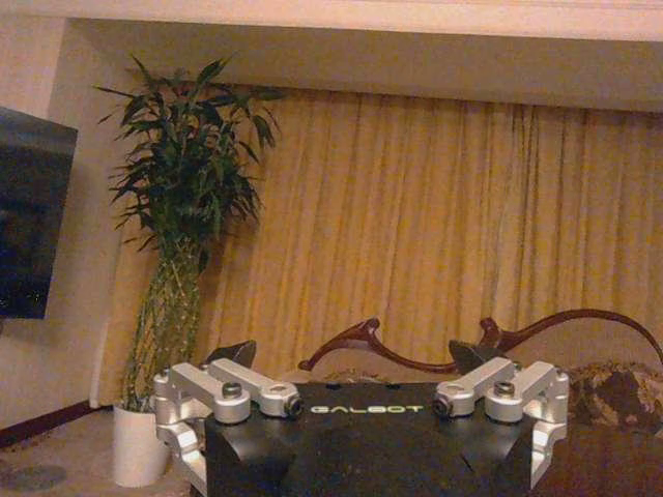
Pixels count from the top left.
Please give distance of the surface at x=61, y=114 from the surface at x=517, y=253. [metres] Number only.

2.76

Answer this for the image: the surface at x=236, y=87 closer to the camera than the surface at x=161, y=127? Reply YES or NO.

NO

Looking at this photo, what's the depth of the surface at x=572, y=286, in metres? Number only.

2.47

